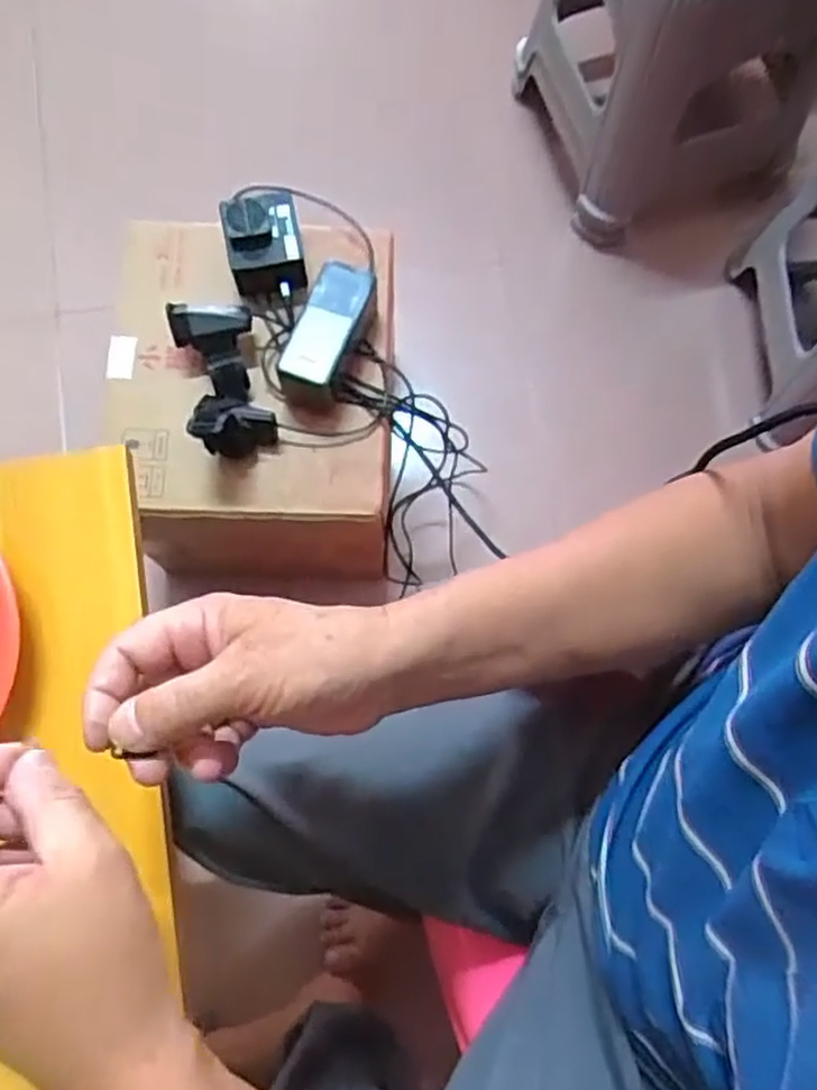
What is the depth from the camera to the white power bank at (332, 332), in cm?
72.1
